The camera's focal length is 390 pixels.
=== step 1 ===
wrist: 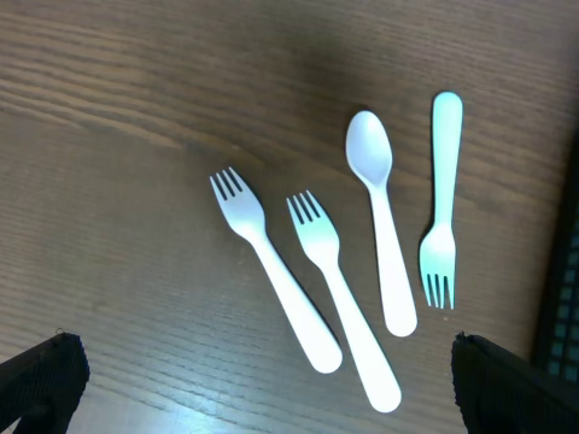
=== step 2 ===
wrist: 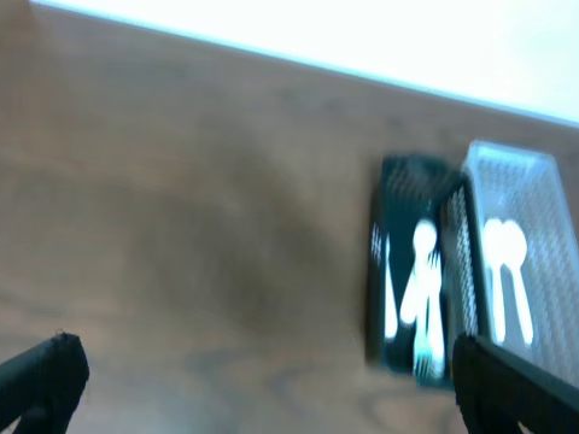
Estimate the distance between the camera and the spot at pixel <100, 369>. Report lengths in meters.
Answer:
0.441
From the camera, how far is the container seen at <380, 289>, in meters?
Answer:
0.539
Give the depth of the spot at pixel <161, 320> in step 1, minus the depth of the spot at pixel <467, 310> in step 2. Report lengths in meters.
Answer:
-0.228
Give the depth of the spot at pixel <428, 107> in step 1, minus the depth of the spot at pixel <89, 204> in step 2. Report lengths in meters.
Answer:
-0.229
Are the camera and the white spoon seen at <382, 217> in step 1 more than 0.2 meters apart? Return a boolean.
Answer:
true
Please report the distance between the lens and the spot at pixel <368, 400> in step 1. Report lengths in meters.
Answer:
0.271
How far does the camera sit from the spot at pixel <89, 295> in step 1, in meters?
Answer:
0.264
